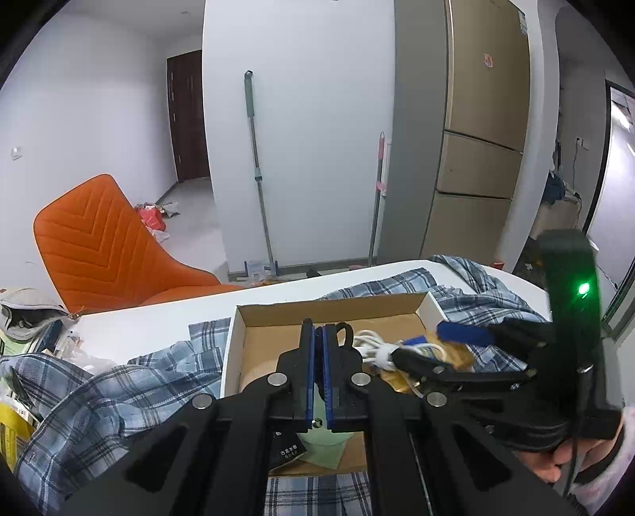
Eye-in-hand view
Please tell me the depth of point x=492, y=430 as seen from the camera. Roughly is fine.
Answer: Approximately 8 centimeters.
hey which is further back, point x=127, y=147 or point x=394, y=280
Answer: That's point x=127, y=147.
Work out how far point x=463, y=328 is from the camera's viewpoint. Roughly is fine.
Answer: Looks like 18 centimeters.
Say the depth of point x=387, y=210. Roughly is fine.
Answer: Point x=387, y=210 sits about 135 centimeters away.
